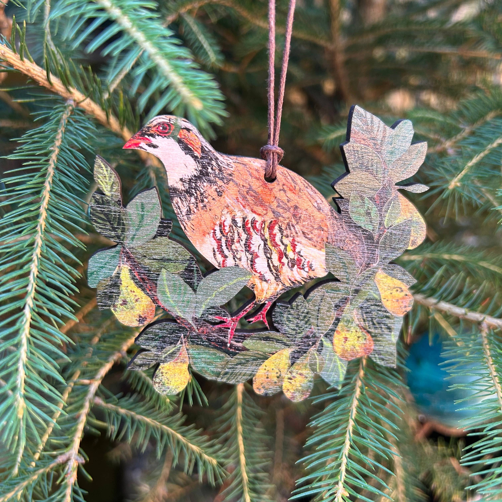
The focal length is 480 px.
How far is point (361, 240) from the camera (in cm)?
16.8
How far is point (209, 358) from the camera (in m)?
0.165
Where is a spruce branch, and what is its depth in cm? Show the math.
Pixel: (32, 283)
Edges: (12, 474), (70, 100)
Size in pixels = sqrt((70 - 12)^2 + (474 - 100)^2) = 378 px
Actual size ≈ 11.0 cm
Depth = focal length * actual size / size in pixels = 480 * 11.0 / 378 = 14.0 cm
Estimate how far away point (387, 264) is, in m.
0.170
